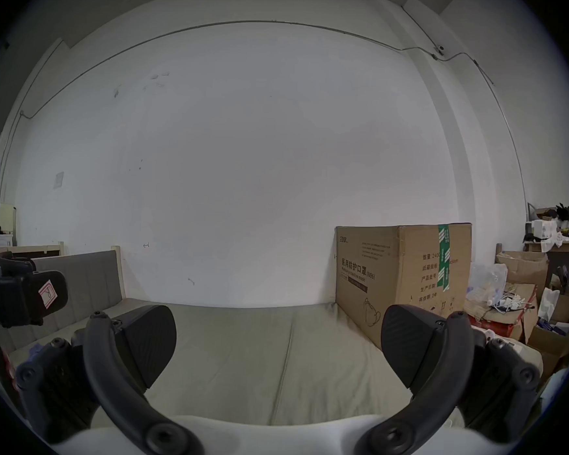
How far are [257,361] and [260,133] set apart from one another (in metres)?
1.24

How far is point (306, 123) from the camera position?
1.13 m

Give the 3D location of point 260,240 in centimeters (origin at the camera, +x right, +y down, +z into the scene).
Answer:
(-14.5, 7.8, 109.7)

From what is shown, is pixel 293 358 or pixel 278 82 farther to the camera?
pixel 278 82

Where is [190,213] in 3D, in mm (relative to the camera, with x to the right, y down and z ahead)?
(-583, -84, 1048)

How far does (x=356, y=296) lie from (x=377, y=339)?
0.860 ft

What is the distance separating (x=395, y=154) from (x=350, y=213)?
2.106 ft

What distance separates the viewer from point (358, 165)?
1.17 meters

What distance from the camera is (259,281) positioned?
1093 mm

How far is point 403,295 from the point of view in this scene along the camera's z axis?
550 millimetres

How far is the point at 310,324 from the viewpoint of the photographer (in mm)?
856

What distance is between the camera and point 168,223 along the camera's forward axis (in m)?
1.03

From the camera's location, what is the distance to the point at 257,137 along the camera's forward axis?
1.10 metres

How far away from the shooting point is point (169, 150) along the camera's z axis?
1.03m

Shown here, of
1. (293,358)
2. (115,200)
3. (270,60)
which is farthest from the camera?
(270,60)

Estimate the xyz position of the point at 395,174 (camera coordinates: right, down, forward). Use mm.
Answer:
(835, -390, 1200)

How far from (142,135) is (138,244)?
812 millimetres

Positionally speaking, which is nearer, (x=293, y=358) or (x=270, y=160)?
(x=293, y=358)

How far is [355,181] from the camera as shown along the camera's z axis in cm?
116.4

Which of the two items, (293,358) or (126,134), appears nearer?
(293,358)

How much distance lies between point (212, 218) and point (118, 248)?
2.558 feet

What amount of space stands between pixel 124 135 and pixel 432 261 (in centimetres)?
207.5

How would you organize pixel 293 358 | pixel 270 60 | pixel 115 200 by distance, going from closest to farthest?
1. pixel 293 358
2. pixel 115 200
3. pixel 270 60
